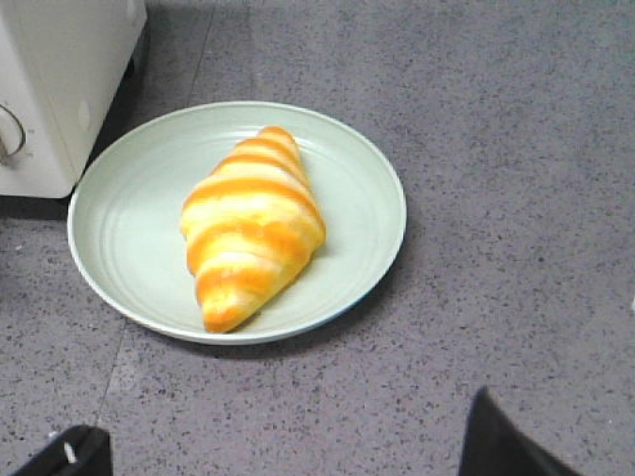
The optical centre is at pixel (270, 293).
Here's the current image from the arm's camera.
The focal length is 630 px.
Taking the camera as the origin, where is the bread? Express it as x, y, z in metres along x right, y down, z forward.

-0.009, -0.036, 0.335

